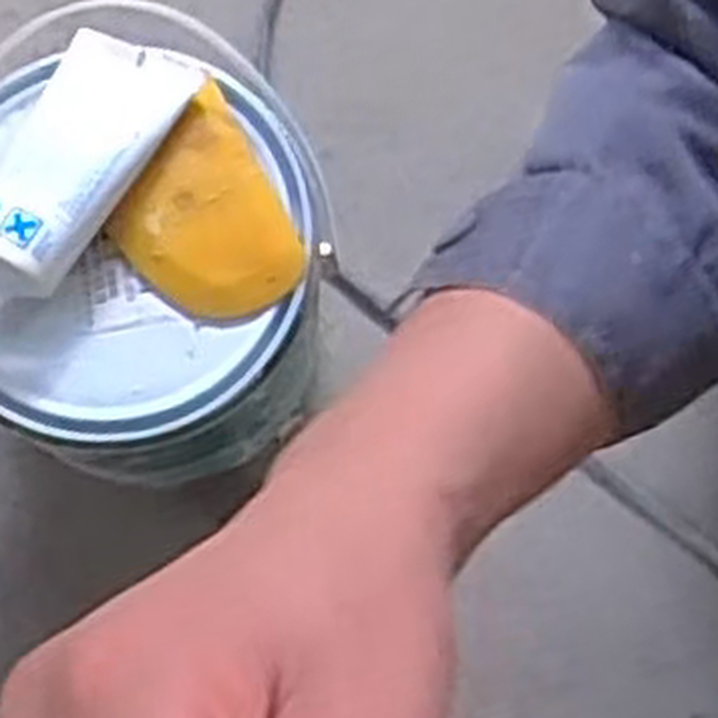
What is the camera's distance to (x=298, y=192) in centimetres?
54.9

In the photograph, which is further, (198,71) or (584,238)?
(198,71)

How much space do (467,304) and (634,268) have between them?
0.143 ft

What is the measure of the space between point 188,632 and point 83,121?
1.035 ft

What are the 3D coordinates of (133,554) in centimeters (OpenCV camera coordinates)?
(-10.8, 9.3, 68.3)

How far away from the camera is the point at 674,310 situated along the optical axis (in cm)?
36.6

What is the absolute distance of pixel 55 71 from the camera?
1.775 ft

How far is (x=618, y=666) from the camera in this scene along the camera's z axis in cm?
67.2

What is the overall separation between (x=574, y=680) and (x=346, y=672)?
16.92 inches

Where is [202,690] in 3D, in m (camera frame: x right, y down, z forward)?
(-0.027, 0.056, 0.244)

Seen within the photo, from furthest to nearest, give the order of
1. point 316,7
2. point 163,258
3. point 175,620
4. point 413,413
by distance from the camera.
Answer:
point 316,7 → point 163,258 → point 413,413 → point 175,620

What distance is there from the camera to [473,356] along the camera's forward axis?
33.8cm

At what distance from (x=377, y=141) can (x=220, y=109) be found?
0.193m

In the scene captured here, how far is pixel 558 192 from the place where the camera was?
1.212ft

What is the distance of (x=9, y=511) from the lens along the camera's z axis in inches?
26.52

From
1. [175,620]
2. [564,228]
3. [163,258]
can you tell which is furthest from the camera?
[163,258]

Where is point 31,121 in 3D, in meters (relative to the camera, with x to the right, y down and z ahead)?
(-0.125, -0.090, 0.529)

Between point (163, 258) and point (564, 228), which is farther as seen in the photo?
point (163, 258)

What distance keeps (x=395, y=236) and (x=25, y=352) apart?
236 millimetres

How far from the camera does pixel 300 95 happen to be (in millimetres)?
717

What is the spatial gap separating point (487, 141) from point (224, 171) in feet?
0.737

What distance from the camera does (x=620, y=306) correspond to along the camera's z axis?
354 mm

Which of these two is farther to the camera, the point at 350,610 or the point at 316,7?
the point at 316,7
